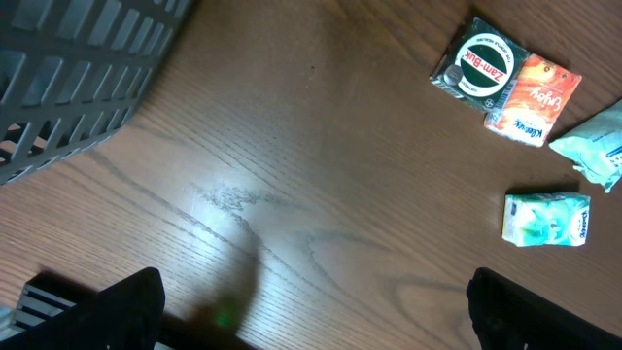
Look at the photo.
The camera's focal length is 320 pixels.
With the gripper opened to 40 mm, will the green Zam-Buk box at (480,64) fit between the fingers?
no
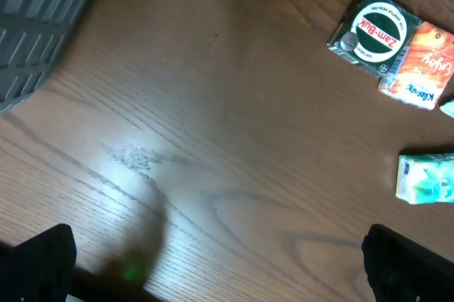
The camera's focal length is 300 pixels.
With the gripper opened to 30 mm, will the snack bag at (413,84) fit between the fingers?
no
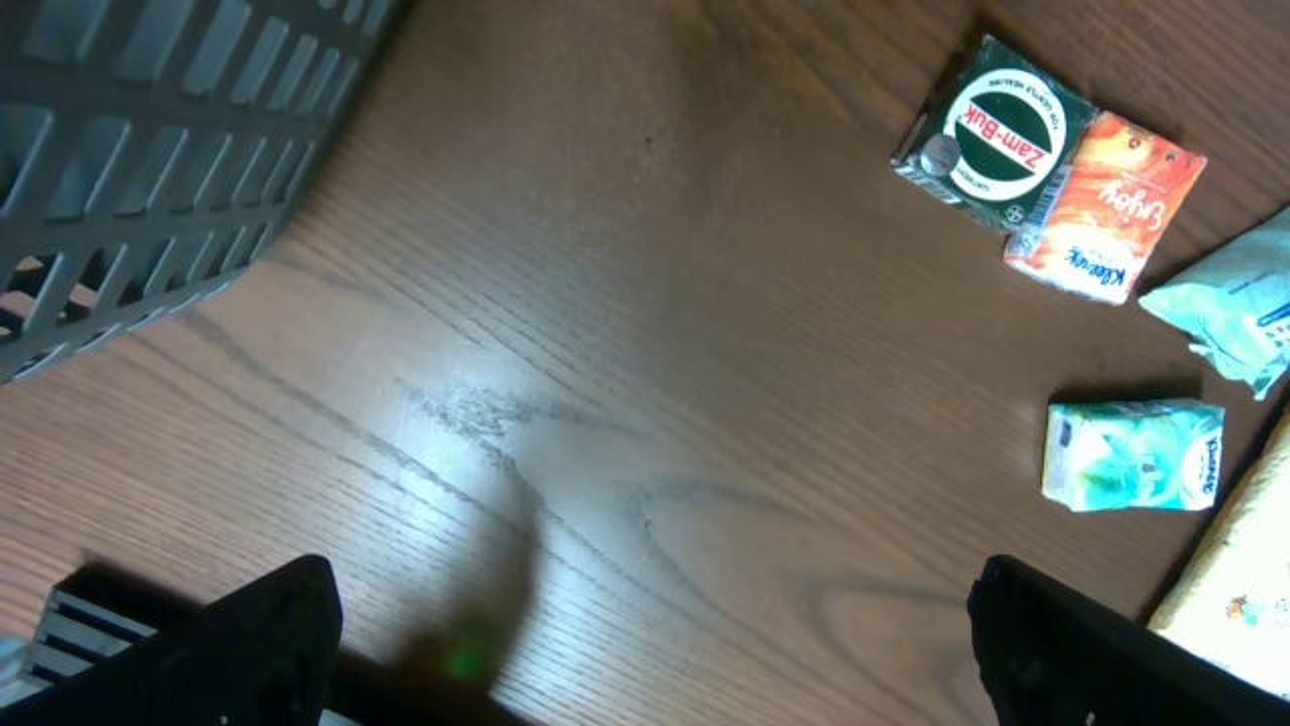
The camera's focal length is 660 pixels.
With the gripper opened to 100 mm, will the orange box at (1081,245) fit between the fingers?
yes
